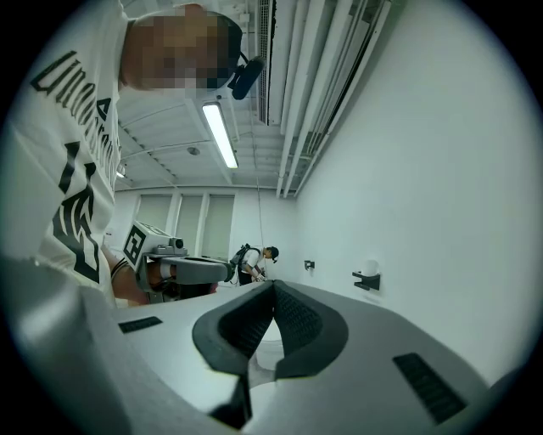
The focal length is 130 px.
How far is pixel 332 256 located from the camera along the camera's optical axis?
4.196 ft

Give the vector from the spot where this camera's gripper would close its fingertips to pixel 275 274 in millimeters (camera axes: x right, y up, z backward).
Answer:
(87, -1239, -2657)

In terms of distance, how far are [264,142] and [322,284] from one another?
2.280 meters

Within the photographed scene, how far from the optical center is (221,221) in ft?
10.517

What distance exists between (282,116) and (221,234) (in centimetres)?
283.4

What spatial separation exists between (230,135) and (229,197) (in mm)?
1862

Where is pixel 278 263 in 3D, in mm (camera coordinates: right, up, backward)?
(158, -1048, -2828)

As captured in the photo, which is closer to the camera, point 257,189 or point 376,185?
point 376,185

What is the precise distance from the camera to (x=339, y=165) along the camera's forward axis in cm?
117.5

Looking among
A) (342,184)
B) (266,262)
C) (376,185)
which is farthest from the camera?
(266,262)

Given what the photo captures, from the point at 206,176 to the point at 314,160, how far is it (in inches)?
108.07

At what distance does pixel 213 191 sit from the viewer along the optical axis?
326.2 centimetres

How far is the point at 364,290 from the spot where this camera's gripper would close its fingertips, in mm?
1003

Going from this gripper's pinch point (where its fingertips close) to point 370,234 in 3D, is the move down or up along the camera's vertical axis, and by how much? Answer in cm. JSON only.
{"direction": "down", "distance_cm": 6.2}

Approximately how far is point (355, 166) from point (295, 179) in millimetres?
2068

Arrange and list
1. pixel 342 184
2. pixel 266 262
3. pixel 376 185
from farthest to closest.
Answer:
pixel 266 262 > pixel 342 184 > pixel 376 185

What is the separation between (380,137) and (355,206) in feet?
1.818

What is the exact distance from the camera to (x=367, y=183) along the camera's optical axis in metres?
0.778

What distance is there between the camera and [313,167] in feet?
6.485

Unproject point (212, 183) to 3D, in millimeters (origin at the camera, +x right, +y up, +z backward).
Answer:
(-1565, 925, -3131)

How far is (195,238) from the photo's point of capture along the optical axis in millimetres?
3110

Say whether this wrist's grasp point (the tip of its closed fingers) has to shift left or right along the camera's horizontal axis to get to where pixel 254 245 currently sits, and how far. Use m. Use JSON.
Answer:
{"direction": "left", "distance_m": 0.407}

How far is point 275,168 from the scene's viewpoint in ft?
8.737

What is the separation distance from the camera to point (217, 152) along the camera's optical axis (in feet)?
6.410

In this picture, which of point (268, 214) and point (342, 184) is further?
point (268, 214)

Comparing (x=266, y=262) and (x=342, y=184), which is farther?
(x=266, y=262)

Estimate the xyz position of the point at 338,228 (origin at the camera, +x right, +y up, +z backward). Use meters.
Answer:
(0.675, -0.111, -1.211)
